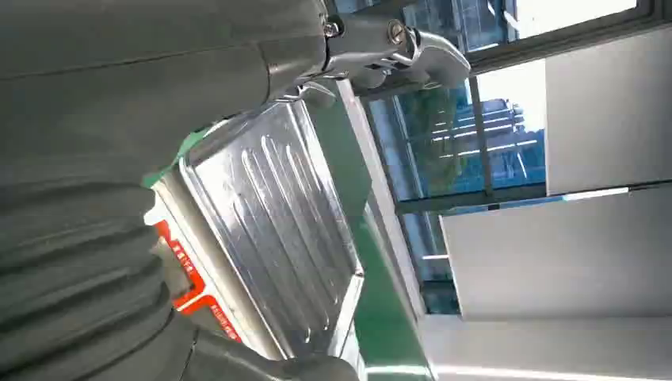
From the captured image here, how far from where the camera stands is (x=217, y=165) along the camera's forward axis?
0.929 ft

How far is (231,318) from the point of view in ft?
0.924

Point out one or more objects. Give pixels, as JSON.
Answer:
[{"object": "steel tray", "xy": [278, 230]}]

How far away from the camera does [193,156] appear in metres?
0.260

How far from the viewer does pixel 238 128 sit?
323 mm

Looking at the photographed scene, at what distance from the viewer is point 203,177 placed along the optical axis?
0.265 m

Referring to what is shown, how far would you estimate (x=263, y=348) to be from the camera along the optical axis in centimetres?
31.0

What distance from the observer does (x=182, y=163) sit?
0.248m
